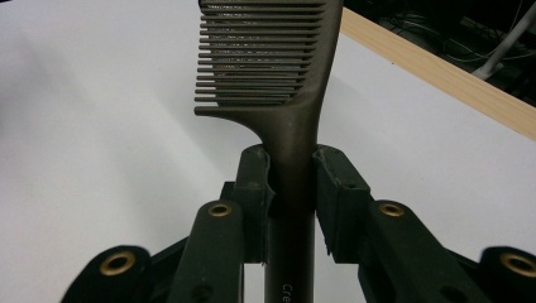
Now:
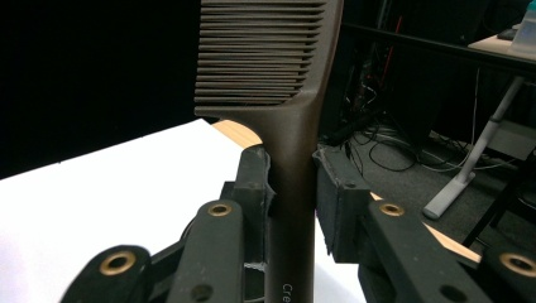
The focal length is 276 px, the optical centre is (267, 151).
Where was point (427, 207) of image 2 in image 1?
hidden
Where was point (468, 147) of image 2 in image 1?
[503, 36]
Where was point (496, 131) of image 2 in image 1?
out of view
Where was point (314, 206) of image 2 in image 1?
on the gripper
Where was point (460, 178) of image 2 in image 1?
[485, 69]
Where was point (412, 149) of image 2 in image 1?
[440, 37]
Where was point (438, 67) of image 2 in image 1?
out of view
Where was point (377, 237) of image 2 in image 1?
on the gripper
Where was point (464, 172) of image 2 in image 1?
[491, 62]
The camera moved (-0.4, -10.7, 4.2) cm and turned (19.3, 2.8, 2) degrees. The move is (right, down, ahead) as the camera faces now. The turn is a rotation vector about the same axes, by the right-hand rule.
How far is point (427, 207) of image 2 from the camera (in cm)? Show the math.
In image 1: hidden, so can't triangulate
Estimated depth: about 123.0 cm
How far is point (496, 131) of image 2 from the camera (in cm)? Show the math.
In image 1: out of view, so can't triangulate
Estimated depth: about 120.9 cm
